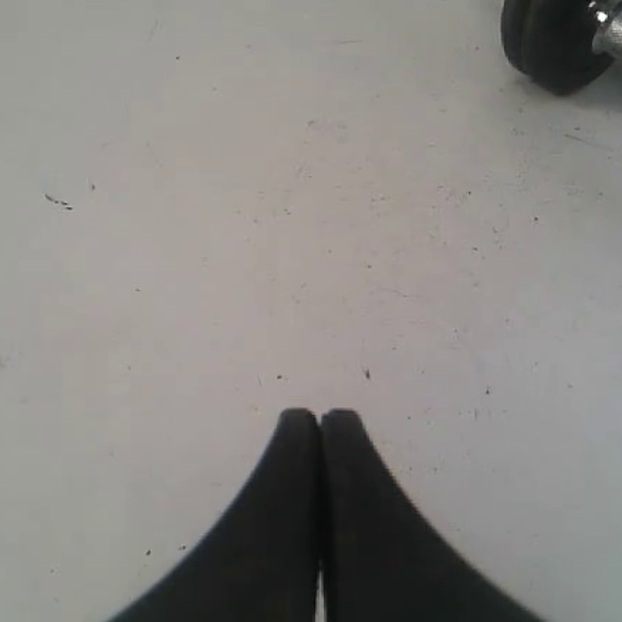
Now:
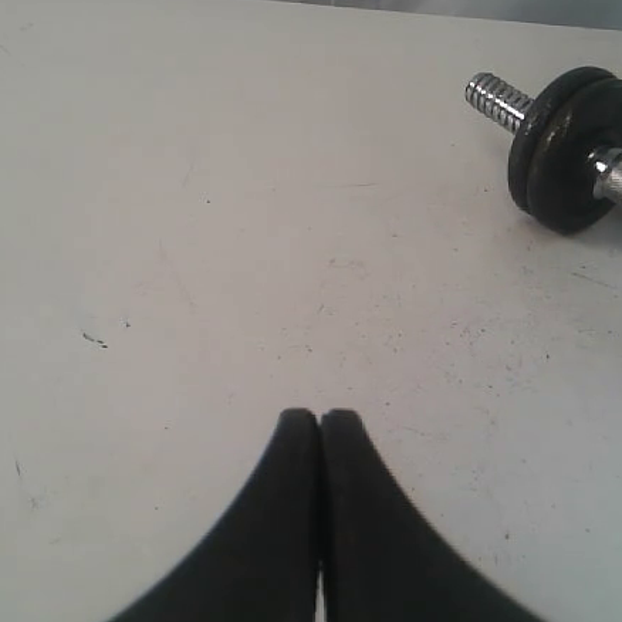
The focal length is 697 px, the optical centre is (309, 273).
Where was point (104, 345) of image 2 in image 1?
[69, 207]
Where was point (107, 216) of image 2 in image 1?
[66, 74]
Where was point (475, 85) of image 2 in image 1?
out of view
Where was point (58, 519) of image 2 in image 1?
[27, 381]
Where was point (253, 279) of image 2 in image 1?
[227, 141]
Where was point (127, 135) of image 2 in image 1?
out of view
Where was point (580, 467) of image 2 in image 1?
[564, 327]
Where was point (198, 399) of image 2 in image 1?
[170, 263]
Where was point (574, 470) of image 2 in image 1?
[558, 329]
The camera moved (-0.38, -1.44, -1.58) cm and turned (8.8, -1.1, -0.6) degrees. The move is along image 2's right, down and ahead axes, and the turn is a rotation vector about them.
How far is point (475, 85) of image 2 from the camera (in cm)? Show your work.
In image 1: out of view, so can't triangulate
Estimated depth ≈ 46.7 cm
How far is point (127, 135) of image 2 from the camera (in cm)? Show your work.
In image 1: out of view, so can't triangulate
Estimated depth ≈ 45.5 cm
